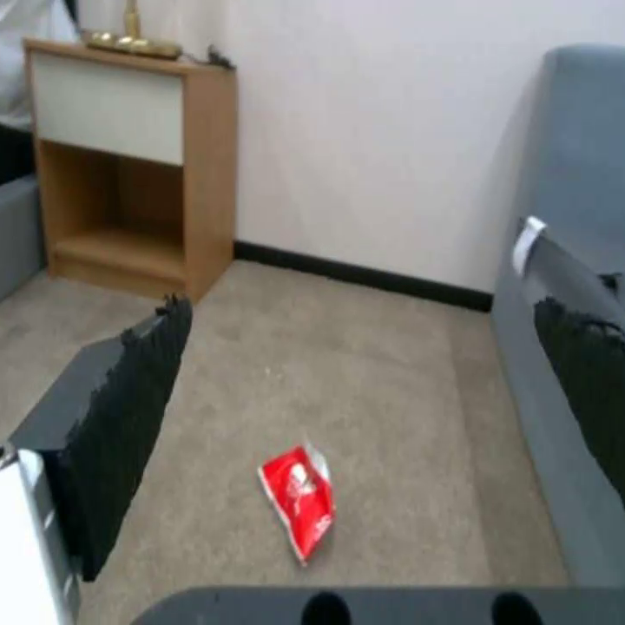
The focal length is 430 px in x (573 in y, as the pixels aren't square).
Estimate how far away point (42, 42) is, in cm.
93.5
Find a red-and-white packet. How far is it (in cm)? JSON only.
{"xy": [294, 478], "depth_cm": 64.1}
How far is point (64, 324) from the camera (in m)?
0.955
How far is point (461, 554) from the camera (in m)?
0.632
